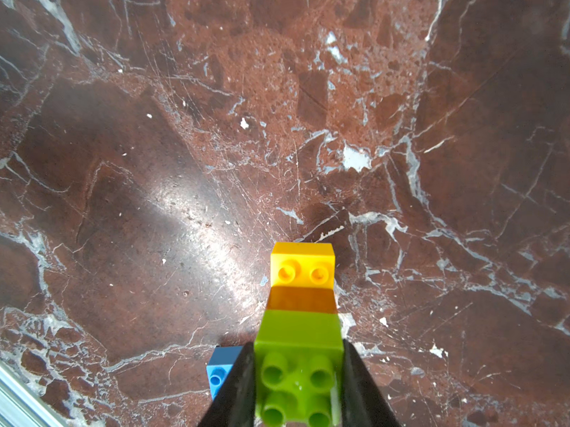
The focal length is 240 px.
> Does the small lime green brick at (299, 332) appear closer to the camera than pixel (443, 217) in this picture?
yes
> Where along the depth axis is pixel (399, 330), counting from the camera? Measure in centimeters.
approximately 18.4 centimeters
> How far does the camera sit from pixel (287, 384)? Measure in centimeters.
approximately 8.5 centimeters
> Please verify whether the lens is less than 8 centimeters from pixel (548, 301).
no
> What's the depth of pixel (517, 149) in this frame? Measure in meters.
approximately 0.151 meters
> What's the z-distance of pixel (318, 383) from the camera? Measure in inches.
approximately 3.3 inches
